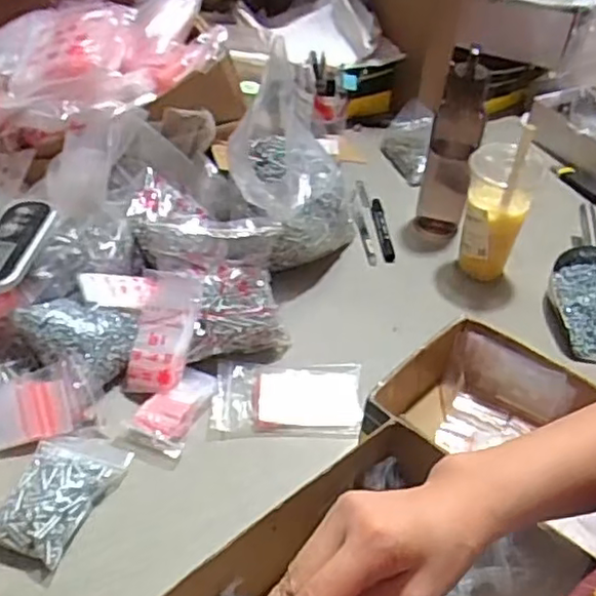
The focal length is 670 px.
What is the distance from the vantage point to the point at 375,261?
88.3cm

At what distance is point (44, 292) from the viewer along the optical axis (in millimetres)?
696

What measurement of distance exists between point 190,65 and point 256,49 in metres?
0.267

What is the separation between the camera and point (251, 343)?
72.6 centimetres

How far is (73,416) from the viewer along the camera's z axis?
651 millimetres

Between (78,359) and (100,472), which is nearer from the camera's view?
(100,472)

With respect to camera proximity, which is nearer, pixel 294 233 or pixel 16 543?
pixel 16 543

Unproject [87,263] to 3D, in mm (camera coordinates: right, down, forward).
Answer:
(-224, -37, 729)

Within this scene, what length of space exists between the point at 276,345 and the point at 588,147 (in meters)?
0.665

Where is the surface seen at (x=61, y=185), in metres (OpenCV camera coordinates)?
(-0.246, -0.117, 0.713)

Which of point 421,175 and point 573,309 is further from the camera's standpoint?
point 421,175

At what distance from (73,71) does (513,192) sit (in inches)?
20.21

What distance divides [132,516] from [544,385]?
41.4 centimetres

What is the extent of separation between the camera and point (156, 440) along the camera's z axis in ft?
2.090

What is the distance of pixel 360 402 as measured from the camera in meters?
0.690

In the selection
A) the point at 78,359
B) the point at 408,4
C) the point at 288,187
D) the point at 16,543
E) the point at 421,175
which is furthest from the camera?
the point at 408,4

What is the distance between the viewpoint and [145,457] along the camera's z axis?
0.628m

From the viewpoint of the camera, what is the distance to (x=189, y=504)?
0.617m

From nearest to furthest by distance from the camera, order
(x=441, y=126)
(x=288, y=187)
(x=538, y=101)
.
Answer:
(x=288, y=187), (x=441, y=126), (x=538, y=101)

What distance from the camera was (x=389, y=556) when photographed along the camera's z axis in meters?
0.324

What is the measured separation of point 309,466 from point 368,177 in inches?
26.62

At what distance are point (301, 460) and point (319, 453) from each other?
0.064ft

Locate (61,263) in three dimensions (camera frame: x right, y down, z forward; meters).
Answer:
(-0.247, -0.036, 0.714)
